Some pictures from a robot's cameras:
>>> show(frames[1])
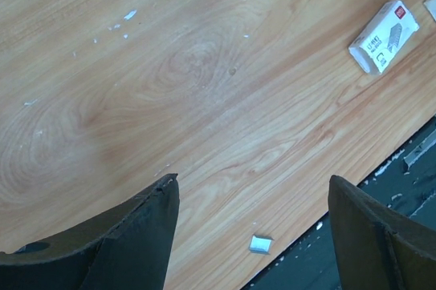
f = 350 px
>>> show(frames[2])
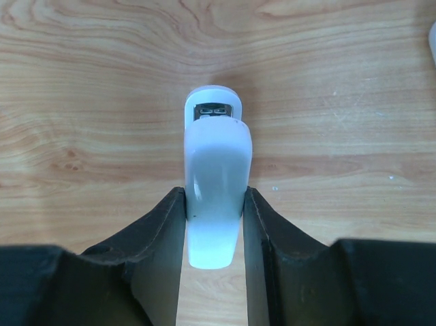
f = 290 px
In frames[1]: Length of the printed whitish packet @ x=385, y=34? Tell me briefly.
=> close to 2.3 inches
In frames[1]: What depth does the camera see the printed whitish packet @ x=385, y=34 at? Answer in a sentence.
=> Its depth is about 10.8 inches.
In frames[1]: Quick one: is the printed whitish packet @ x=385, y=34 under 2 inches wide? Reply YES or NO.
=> YES
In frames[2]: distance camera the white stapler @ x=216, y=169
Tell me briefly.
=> 4.7 inches or so.
